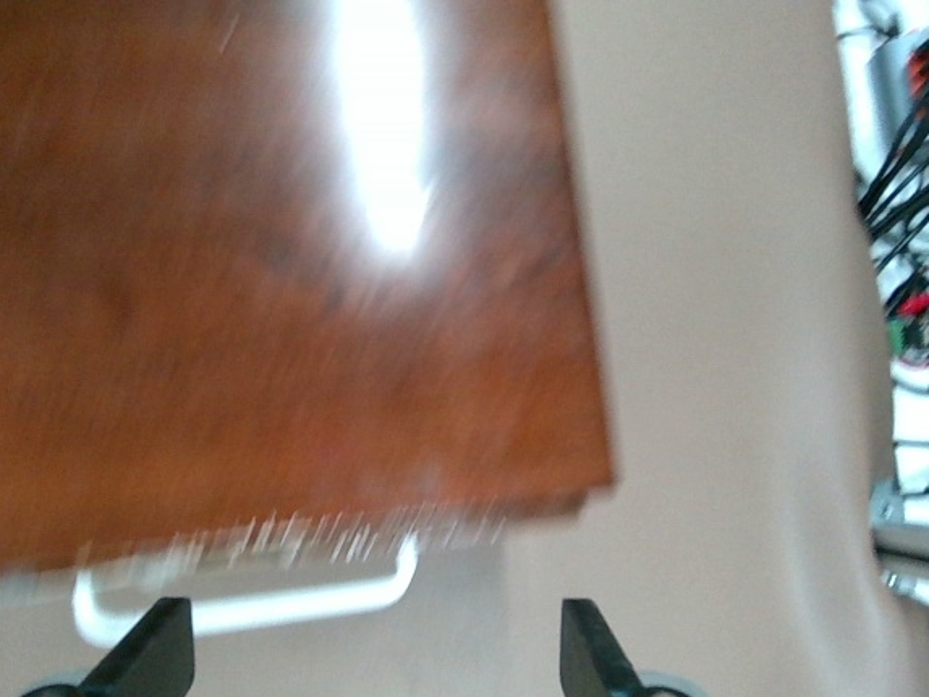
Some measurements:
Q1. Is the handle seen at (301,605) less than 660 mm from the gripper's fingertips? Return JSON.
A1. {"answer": true}

